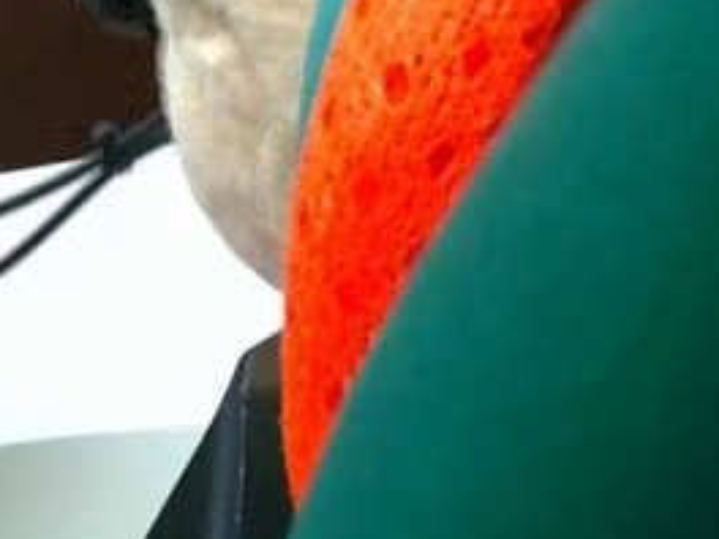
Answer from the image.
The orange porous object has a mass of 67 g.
[request] Which of the surface at <23, 404> and the surface at <251, 513> is at the front, depth-wise?
[reply] surface at <251, 513>
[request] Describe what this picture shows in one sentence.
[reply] A blurry close-up shows a smooth teal surface beside a bright orange, porous sponge-like object, with a rounded beige object, dark cables and a white background behind them.
[request] Depth of the point near <652, 458> from the viewer in centimetres?
[reply] 5.3
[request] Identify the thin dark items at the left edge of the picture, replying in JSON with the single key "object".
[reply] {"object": "cables"}
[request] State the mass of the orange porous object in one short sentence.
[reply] The orange porous object has a mass of 67 g.
